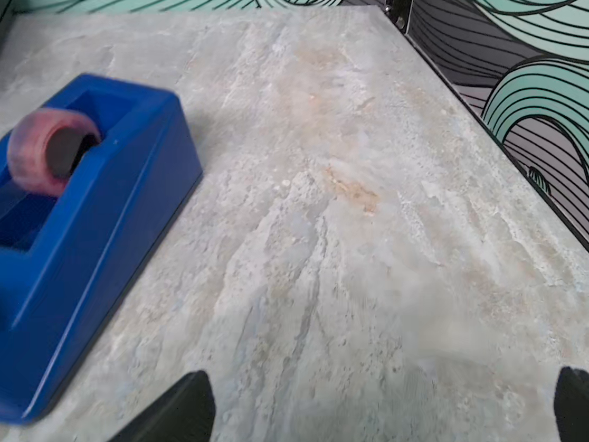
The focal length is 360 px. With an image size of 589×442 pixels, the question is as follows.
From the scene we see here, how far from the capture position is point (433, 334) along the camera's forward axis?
8.24 inches

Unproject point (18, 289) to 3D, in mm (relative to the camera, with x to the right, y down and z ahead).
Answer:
(-108, 24, 177)

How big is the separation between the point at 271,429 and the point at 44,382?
3.93 inches

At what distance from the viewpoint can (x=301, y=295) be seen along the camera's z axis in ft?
0.738

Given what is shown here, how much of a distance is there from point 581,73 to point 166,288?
34.8 cm

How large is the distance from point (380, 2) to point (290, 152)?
360 mm

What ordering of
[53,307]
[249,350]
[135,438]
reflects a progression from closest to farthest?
[135,438] < [53,307] < [249,350]

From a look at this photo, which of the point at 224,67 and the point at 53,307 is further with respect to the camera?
the point at 224,67

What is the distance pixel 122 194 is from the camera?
0.209 metres

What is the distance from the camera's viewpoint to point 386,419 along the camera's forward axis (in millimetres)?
185

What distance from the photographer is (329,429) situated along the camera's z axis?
18.4cm

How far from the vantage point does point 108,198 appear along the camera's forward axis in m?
0.202

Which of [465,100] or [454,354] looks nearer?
[454,354]

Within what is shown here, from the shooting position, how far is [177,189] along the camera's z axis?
0.829 ft

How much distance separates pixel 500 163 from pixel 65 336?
0.334 meters

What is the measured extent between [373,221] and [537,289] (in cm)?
12.7

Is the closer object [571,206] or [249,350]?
[249,350]

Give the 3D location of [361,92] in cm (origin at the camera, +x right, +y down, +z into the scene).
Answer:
(7.4, -13.0, 36.9)

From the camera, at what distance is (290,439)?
18.2cm

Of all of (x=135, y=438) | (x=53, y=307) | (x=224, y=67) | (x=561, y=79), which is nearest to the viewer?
(x=135, y=438)

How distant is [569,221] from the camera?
288 millimetres

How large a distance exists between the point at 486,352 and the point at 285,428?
121mm

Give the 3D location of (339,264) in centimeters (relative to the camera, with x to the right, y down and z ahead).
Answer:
(3.2, 2.6, 23.8)
